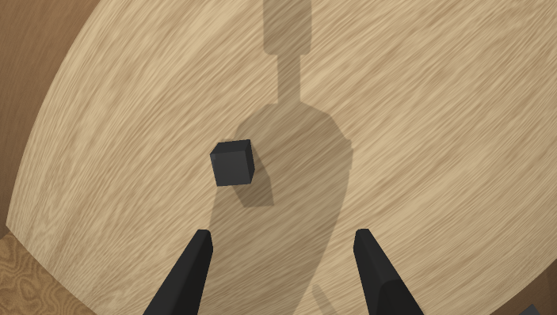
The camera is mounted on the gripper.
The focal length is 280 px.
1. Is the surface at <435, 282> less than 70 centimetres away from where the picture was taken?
Yep
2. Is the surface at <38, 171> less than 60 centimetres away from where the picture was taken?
Yep
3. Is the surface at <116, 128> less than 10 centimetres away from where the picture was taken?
Nope
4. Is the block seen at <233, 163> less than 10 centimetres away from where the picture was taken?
Nope
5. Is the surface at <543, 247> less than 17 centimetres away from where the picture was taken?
Nope
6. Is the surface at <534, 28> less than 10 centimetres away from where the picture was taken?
Nope
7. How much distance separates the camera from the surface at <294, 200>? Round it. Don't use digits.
Twenty-five centimetres
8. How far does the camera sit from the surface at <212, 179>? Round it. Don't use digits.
Twenty-five centimetres
